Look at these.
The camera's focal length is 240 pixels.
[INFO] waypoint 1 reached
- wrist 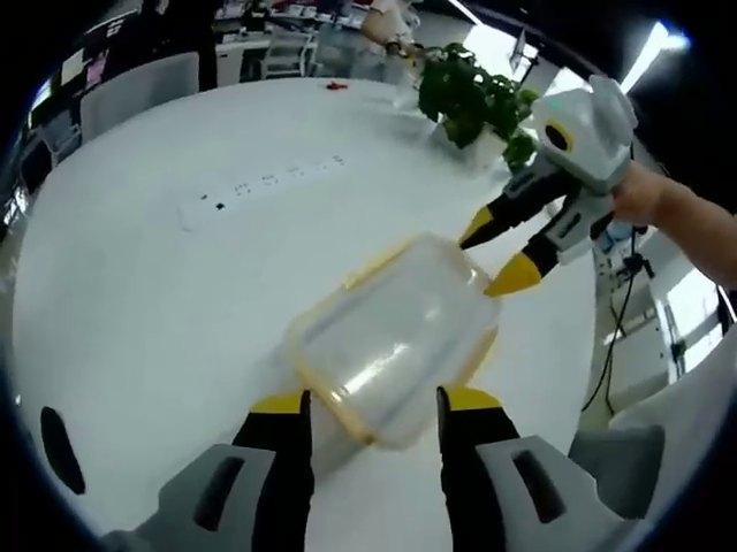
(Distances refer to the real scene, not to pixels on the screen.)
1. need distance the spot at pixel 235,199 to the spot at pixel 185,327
A string stretched from the spot at pixel 235,199 to the spot at pixel 185,327 would measure 17.3 centimetres.
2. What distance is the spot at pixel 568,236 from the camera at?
The spot at pixel 568,236 appears at a camera distance of 13.6 centimetres.
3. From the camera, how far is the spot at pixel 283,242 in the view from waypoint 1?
The camera sees the spot at pixel 283,242 in the view from waypoint 1 at a depth of 25.4 centimetres.
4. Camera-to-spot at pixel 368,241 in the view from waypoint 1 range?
The distance between the camera and the spot at pixel 368,241 in the view from waypoint 1 comes out to 29.3 centimetres.
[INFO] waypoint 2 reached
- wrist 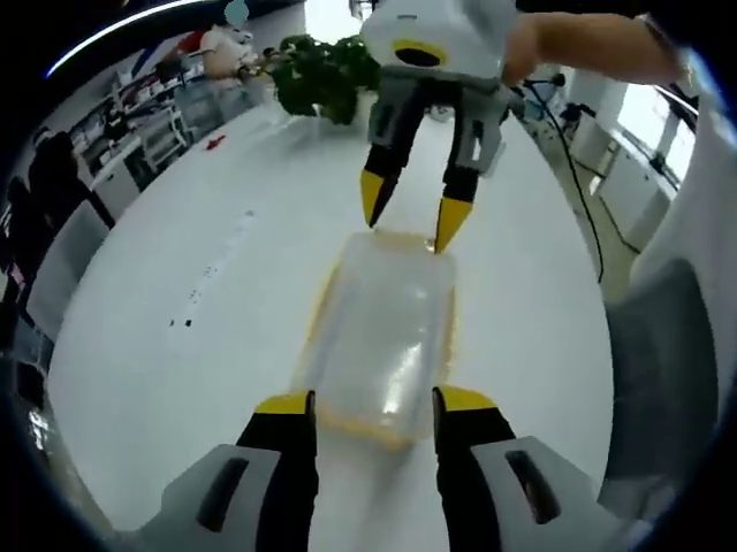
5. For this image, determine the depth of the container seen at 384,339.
Measured from the camera, the container seen at 384,339 is 25.0 centimetres away.
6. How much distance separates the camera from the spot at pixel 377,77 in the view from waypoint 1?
The camera sees the spot at pixel 377,77 in the view from waypoint 1 at a depth of 98.6 centimetres.
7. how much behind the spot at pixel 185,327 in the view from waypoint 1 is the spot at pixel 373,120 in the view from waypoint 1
The spot at pixel 373,120 in the view from waypoint 1 is more remote from the camera than the spot at pixel 185,327 in the view from waypoint 1 by 35.6 centimetres.
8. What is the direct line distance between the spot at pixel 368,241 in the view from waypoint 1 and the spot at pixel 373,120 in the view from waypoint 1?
The distance of the spot at pixel 368,241 in the view from waypoint 1 from the spot at pixel 373,120 in the view from waypoint 1 is about 42.2 centimetres.
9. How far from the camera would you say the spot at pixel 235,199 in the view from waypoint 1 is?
The distance from the camera to the spot at pixel 235,199 in the view from waypoint 1 is 26.4 centimetres.
